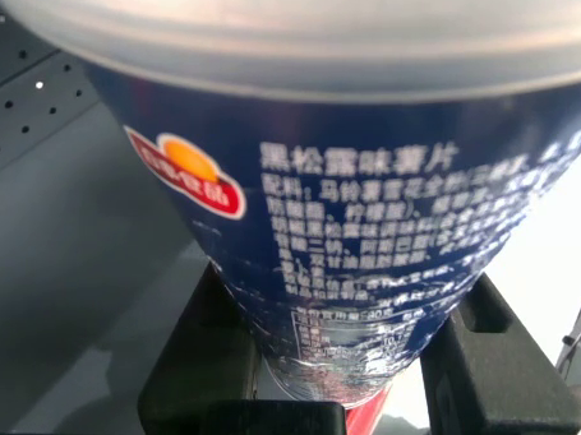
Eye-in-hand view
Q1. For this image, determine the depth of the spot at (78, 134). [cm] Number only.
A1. 32.6

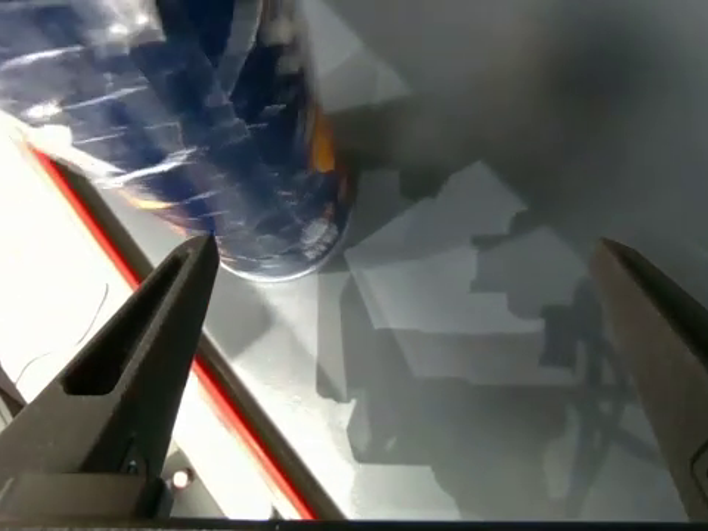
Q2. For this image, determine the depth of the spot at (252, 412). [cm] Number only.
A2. 20.7

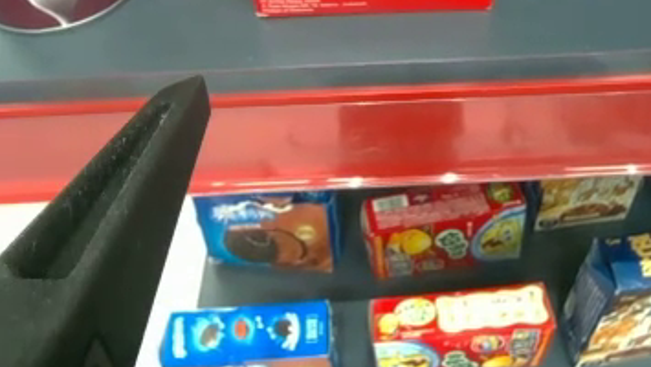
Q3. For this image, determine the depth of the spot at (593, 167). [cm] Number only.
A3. 23.1

